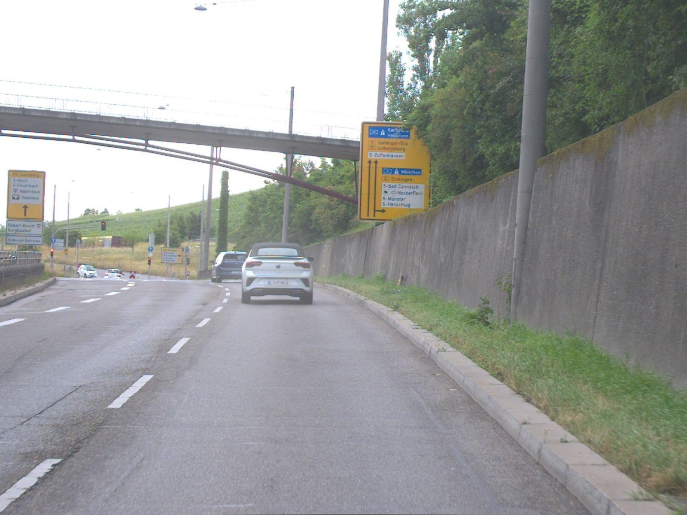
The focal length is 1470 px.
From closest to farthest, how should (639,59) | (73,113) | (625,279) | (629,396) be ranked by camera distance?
(629,396) < (625,279) < (639,59) < (73,113)

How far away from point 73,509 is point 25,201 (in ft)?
174

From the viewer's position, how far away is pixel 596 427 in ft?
33.9

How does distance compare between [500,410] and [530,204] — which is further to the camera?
[530,204]

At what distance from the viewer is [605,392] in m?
12.4

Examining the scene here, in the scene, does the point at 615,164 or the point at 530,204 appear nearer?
the point at 615,164

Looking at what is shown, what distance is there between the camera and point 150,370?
16626 mm

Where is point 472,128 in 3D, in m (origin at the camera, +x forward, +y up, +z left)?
(37.84, 3.29, -3.32)

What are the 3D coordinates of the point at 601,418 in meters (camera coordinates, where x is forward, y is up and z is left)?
(10.52, -1.14, -1.84)

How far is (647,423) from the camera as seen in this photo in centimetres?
1058

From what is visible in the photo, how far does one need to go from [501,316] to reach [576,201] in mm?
4426

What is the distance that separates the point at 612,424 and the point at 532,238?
11.5 meters

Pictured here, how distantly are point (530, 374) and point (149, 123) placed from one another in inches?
2224

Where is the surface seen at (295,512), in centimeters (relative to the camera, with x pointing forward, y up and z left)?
(820, -141, 27)

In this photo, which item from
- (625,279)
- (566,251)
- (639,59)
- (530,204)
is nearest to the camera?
(625,279)

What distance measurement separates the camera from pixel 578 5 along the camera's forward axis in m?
25.2

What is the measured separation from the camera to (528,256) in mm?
21706

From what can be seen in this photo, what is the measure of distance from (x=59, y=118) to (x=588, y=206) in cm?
5277

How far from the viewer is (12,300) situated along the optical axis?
32.7 meters

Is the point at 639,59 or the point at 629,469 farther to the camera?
the point at 639,59

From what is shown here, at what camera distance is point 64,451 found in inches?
414

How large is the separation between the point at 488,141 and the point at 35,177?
91.9 ft

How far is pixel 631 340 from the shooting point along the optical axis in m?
14.5
